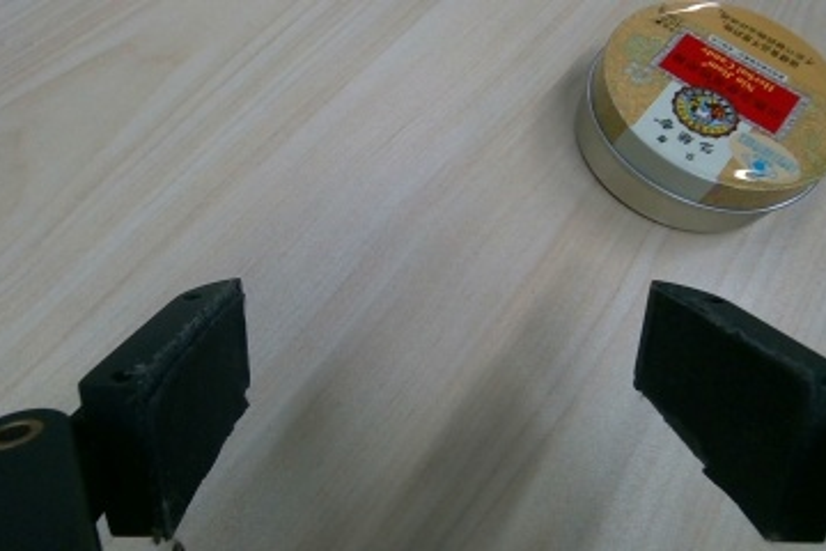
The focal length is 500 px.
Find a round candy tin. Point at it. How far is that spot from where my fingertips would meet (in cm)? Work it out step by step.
Where the fingertips would meet: pixel (441, 308), depth ≈ 11.4 cm
Round candy tin: pixel (714, 115), depth ≈ 13.5 cm
Ahead = object depth − fingertip depth = 13.5 − 11.4 = 2.1 cm
Right of the fingertips ≈ 7.6 cm
Down from the fingertips ≈ -5.1 cm
Straight-line distance = √(ahead² + right² + down²) = √(2.1² + 7.6² + (-5.1)²) = 9.4 cm
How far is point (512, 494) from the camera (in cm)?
11.8
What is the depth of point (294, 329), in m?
0.13
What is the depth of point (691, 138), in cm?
13.1
